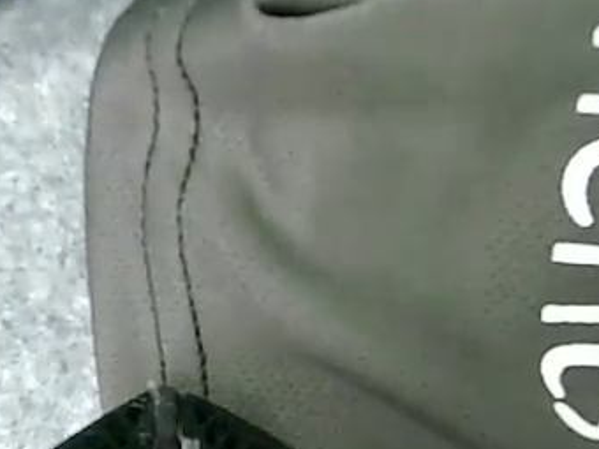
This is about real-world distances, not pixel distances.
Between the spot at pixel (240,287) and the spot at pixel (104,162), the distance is 3.2 cm.
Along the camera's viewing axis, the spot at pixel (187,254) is 13.6 cm out.
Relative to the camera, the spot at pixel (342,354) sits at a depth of 13.8 cm.
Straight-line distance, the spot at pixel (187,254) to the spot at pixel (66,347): 3.1 cm.
